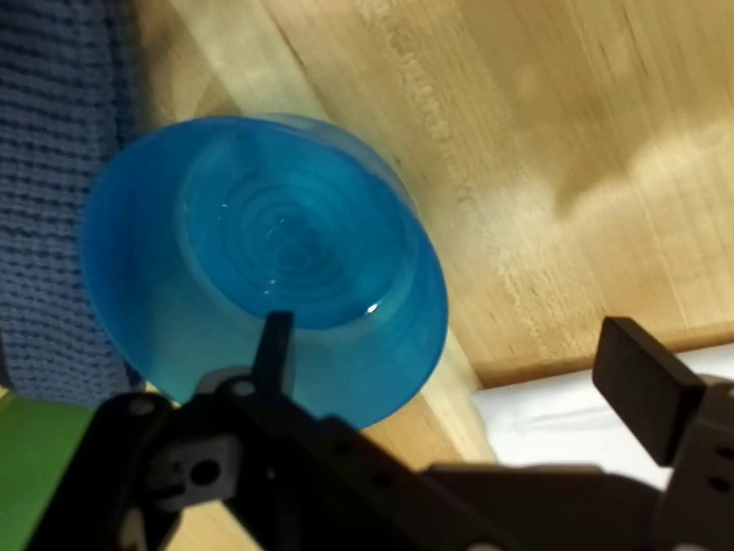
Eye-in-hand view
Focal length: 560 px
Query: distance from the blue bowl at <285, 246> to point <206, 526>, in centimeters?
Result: approx. 20.9 centimeters
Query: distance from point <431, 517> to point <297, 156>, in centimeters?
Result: approx. 15.3 centimeters
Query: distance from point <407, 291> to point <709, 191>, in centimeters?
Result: approx. 10.4 centimeters
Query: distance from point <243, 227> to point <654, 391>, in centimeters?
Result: approx. 15.2 centimeters
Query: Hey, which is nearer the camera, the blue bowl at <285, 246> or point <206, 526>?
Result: the blue bowl at <285, 246>
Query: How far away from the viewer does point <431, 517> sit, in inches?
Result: approx. 2.9 inches
